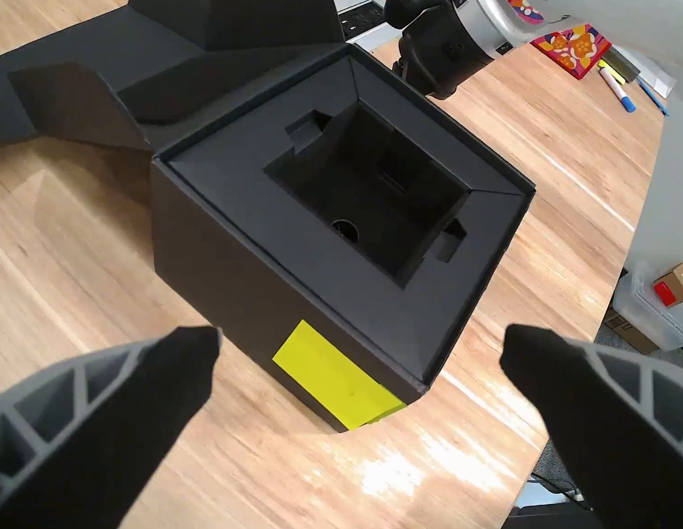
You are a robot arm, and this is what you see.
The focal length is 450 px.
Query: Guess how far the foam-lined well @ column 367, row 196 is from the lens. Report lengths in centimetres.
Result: 40.7 centimetres
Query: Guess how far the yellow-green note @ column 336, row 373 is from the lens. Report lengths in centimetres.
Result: 29.1 centimetres
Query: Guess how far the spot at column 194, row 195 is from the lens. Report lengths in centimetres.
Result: 26.3 centimetres
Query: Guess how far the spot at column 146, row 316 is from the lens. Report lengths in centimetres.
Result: 36.5 centimetres
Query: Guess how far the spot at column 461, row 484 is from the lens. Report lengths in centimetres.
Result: 38.5 centimetres
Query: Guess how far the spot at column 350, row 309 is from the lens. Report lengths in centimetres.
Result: 26.3 centimetres
